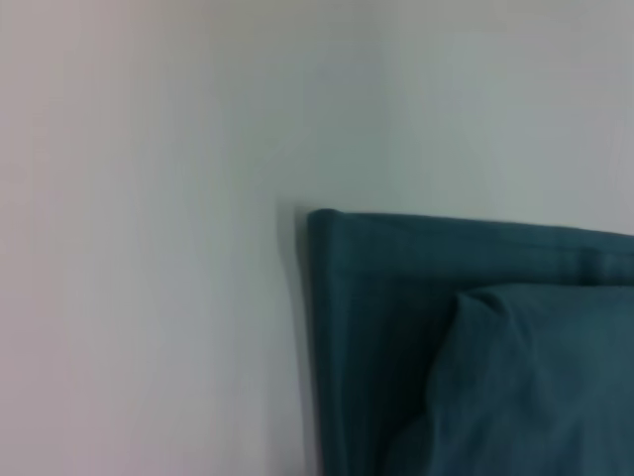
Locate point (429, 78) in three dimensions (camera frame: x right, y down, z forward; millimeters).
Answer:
(54, -74, 275)

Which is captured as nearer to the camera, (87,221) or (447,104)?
(87,221)

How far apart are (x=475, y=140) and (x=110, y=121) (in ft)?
0.570

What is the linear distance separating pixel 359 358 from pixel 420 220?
0.220 feet

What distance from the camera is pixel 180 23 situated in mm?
204

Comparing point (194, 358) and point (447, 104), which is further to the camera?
point (447, 104)

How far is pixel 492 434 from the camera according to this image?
24.5 centimetres

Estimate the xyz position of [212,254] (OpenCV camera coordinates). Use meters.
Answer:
(-0.032, 0.004, 0.196)

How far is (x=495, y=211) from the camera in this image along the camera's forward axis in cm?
28.8

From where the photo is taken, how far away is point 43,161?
0.171m

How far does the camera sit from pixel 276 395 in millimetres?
201

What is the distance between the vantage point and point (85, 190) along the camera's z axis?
176 millimetres

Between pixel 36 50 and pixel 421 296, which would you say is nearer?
pixel 36 50

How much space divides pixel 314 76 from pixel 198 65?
0.050 metres

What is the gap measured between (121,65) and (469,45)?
180 mm

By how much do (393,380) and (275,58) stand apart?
0.130 meters

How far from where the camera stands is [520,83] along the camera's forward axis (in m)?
0.321

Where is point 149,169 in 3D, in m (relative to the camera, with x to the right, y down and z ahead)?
(-0.050, -0.023, 0.188)

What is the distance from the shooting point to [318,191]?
227 millimetres

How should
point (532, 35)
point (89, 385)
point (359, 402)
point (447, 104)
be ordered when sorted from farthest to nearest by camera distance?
point (532, 35) → point (447, 104) → point (359, 402) → point (89, 385)

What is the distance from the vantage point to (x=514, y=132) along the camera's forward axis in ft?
1.016

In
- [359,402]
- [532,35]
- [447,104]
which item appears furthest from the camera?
[532,35]

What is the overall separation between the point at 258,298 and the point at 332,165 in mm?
63
